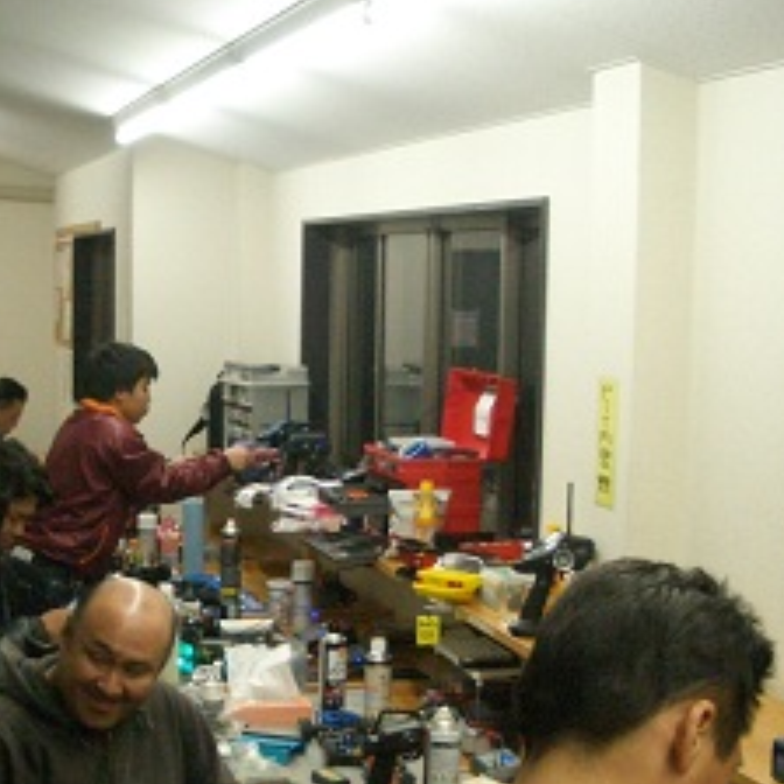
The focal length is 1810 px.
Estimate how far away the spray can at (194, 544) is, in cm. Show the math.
Edges: (193, 498), (193, 579)
True size ≈ 24.6 cm
Size in the image = 579 - 498 = 81 px
Distance = focal length · true size / size in the image = 1810 · 24.6 / 81 = 549.7 cm
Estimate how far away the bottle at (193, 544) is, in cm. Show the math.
Edges: (193, 498), (193, 579)
True size ≈ 24.6 cm
Size in the image = 579 - 498 = 81 px
Distance = focal length · true size / size in the image = 1810 · 24.6 / 81 = 549.7 cm
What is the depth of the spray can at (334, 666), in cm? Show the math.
Edges: (334, 632), (334, 711)
True size ≈ 18.9 cm
Size in the image = 711 - 632 = 79 px
Distance = focal length · true size / size in the image = 1810 · 18.9 / 79 = 433.0 cm
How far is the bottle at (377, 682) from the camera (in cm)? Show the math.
Edges: (378, 635), (376, 718)
True size ≈ 19.8 cm
Size in the image = √((378 - 376)² + (718 - 635)²) = 83 px
Distance = focal length · true size / size in the image = 1810 · 19.8 / 83 = 431.8 cm
